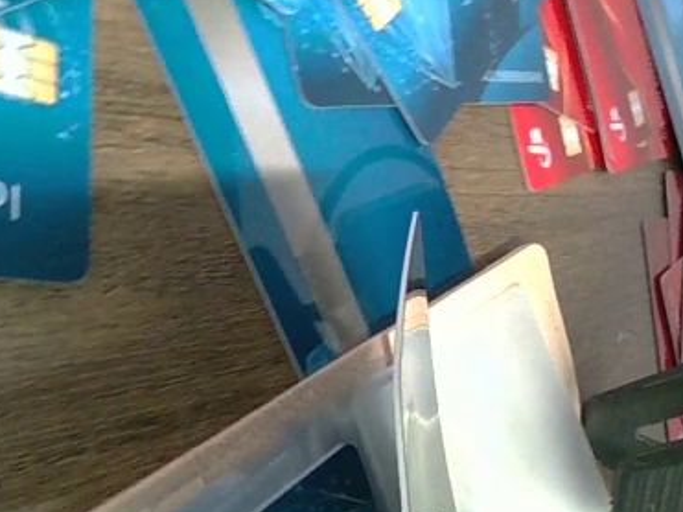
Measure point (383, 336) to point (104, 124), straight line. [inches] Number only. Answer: 2.3
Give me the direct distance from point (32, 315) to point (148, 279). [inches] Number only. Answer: 0.6
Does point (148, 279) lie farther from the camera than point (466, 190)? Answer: No.
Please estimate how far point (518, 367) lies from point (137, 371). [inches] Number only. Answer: 3.5
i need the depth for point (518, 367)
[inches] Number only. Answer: 6.2
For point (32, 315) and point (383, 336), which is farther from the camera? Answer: point (383, 336)
